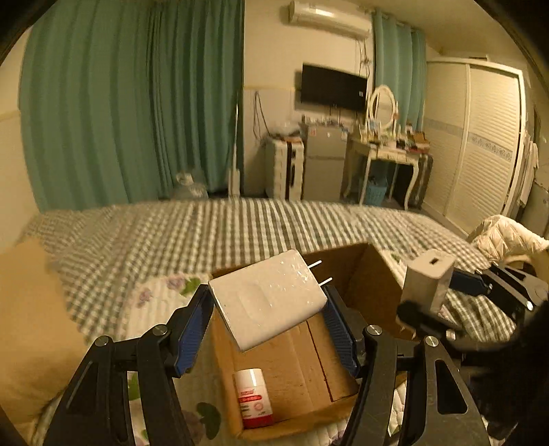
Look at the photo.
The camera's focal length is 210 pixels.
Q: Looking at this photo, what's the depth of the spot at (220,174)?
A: 216.0 centimetres
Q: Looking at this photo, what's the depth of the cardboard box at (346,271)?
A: 30.3 centimetres
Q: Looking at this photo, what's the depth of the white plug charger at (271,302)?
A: 9.4 centimetres
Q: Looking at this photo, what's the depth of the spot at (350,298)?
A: 32.6 centimetres
